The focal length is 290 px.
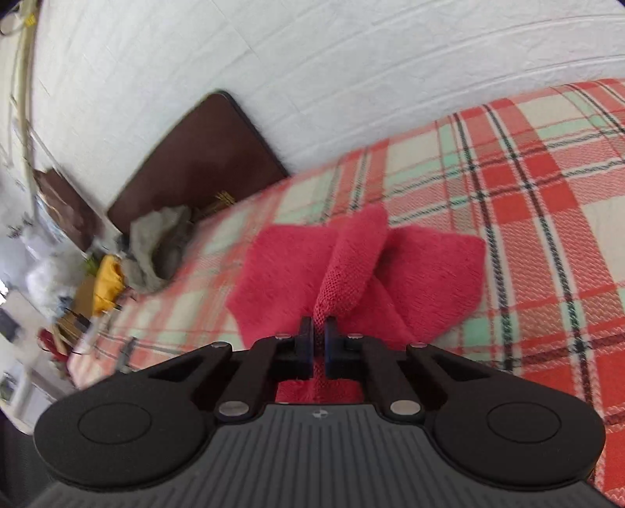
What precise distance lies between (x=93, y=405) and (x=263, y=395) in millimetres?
43

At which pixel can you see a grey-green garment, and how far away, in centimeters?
(160, 246), 60.7 centimeters

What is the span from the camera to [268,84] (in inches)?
18.29

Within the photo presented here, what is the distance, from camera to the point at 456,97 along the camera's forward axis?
1.281 feet

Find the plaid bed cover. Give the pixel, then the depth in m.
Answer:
(547, 203), 0.193 m

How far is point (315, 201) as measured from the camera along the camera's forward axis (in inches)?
17.10

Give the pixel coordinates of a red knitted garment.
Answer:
[422,273]

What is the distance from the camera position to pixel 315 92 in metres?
0.46

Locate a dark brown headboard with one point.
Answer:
(195, 164)

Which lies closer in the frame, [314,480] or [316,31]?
[314,480]

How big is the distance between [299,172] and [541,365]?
55.6cm

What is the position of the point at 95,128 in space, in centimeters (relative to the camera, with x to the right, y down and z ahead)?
(-69.1, -38.0, 63.4)

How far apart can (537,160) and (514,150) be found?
33 mm

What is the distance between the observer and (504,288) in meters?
0.18

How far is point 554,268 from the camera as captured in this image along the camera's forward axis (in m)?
0.16

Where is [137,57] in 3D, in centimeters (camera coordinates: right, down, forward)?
(-41.1, -43.8, 44.8)

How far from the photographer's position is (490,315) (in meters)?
0.17

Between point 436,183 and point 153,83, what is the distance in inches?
24.51

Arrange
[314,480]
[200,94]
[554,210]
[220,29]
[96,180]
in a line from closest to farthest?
1. [314,480]
2. [554,210]
3. [220,29]
4. [200,94]
5. [96,180]

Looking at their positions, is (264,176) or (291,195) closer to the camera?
(291,195)

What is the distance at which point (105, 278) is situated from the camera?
83.1cm
